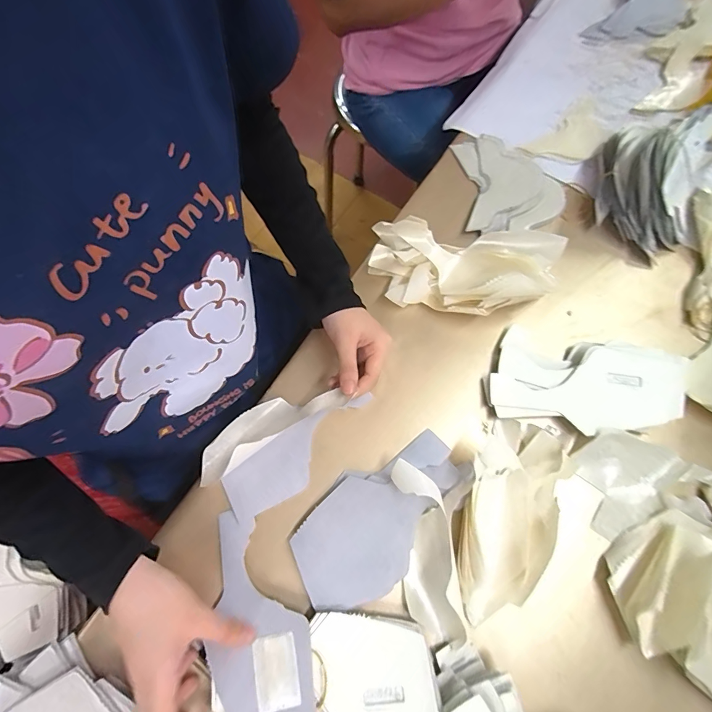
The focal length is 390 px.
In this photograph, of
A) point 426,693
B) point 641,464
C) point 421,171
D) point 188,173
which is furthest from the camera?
point 421,171

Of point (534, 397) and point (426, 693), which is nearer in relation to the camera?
point (426, 693)

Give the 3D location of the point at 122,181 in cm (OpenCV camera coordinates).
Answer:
(-12.3, -9.1, 20.6)

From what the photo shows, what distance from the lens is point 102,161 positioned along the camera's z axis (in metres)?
0.20

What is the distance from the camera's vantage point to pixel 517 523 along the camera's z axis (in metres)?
0.38

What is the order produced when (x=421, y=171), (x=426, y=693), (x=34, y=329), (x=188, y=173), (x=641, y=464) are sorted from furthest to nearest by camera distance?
(x=421, y=171) → (x=641, y=464) → (x=426, y=693) → (x=188, y=173) → (x=34, y=329)

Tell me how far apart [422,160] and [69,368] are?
0.69 meters

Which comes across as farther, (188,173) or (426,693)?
(426,693)

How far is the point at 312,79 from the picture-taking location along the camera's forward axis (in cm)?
87.1

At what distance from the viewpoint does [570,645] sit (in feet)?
1.20

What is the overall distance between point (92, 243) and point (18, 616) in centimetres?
69.0

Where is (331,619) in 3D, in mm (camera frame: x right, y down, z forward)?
(-22, 241, 358)

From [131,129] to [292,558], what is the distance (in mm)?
373

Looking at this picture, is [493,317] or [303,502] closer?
[303,502]

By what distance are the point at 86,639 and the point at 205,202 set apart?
40.6 centimetres

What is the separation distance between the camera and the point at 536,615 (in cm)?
37.6

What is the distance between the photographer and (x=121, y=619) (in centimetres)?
30.8

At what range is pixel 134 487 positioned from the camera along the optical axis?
1.533ft

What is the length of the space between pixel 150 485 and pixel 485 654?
1.320 ft

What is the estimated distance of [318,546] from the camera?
1.248ft

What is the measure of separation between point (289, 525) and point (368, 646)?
0.13 meters

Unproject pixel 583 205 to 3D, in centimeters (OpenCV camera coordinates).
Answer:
(29.2, -19.3, 50.3)

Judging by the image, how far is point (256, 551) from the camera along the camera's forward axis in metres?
0.39
